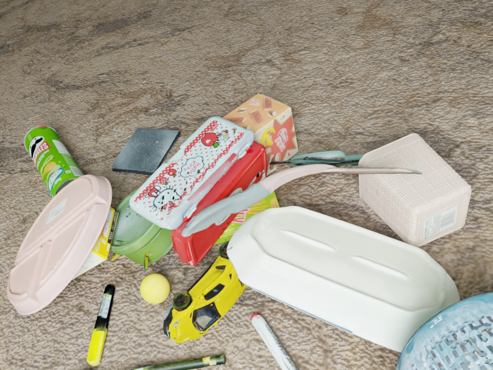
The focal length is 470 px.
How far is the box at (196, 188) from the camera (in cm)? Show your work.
Endpoints: (158, 226), (253, 131)
Actual size ≈ 18.8 cm
Apparent size = √((253 - 158)² + (226 - 131)²) = 134 px
Depth = focal length × actual size / apparent size = 470 × 18.8 / 134 = 65.9 cm
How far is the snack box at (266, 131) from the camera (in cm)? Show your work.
Endpoints: (247, 100), (292, 156)
Actual size ≈ 11.8 cm
Apparent size = √((292 - 247)² + (156 - 100)²) = 72 px
Depth = focal length × actual size / apparent size = 470 × 11.8 / 72 = 77.0 cm
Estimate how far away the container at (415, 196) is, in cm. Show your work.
Endpoints: (372, 150), (454, 231)
Actual size ≈ 14.7 cm
Apparent size = √((454 - 372)² + (231 - 150)²) = 115 px
Depth = focal length × actual size / apparent size = 470 × 14.7 / 115 = 60.1 cm
